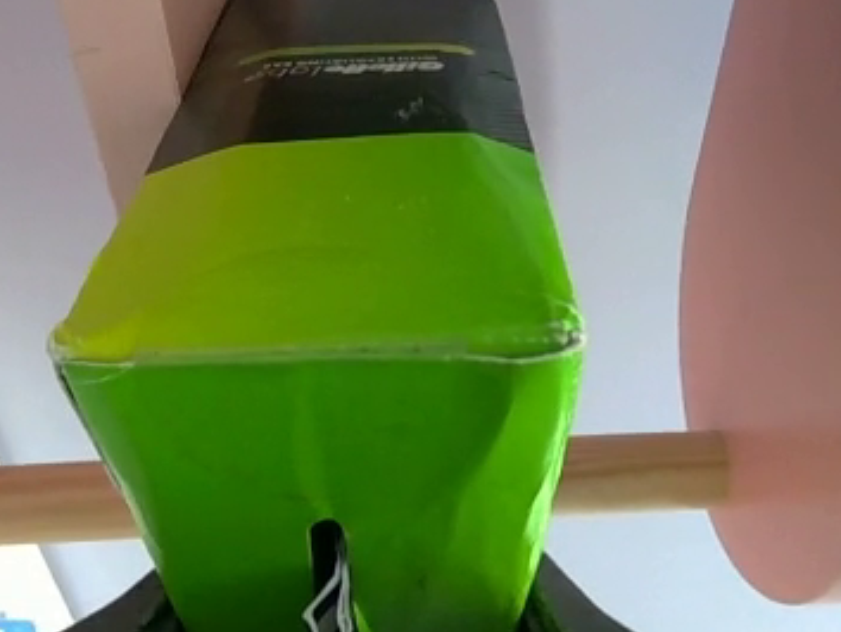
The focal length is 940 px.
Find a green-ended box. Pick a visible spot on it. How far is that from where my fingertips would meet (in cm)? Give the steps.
Where the fingertips would meet: at (374, 546), depth ~ 14.9 cm
Green-ended box: at (324, 321), depth ~ 8.6 cm
Forward = object depth - fingertip depth = 8.6 - 14.9 = -6.3 cm
Right of the fingertips ~ -0.3 cm
Down from the fingertips ~ -2.8 cm
Straight-line distance = sqrt(forward**2 + right**2 + down**2) = sqrt((-6.3)**2 + (-0.3)**2 + (-2.8)**2) = 6.9 cm
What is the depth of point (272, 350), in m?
0.08
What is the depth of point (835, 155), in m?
0.25
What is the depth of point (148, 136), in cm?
14.9
